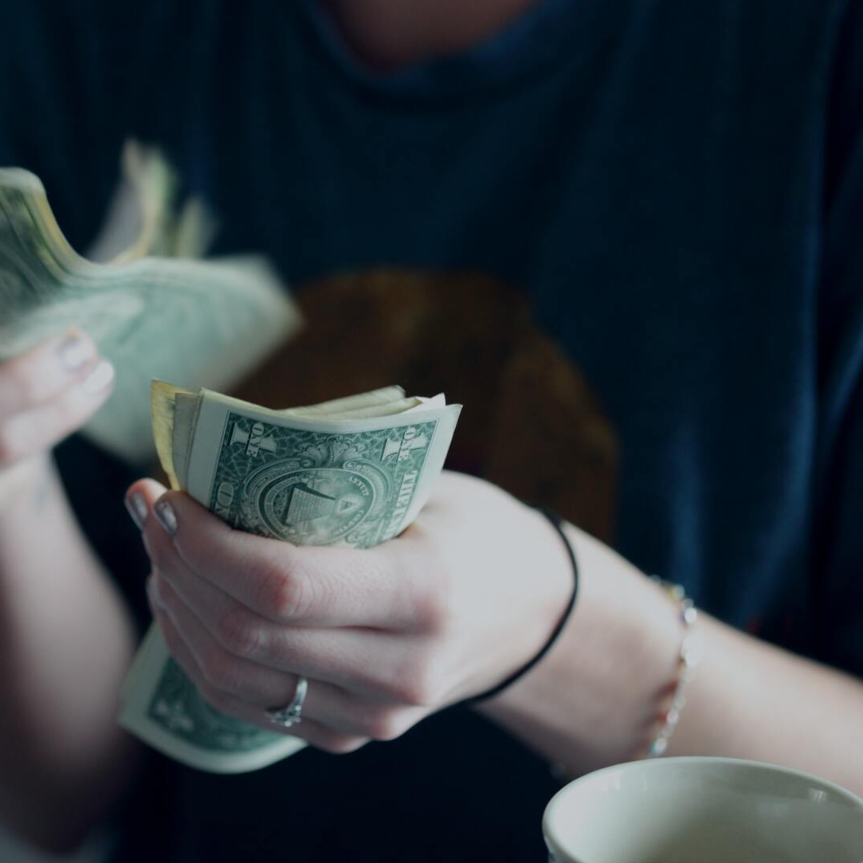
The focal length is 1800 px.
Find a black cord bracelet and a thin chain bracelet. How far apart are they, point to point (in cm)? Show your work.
Black cord bracelet: at (557, 626), depth: about 53.8 cm
Thin chain bracelet: at (682, 671), depth: about 55.5 cm
Offset across the image: about 4.5 cm
Depth offset = 55.5 - 53.8 = 1.7 cm
Total distance = sqrt(offset across the image^2 + depth offset^2) = sqrt(4.5^2 + 1.7^2) = 4.8 cm
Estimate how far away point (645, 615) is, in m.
0.549
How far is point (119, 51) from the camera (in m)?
0.779
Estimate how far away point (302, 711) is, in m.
0.520
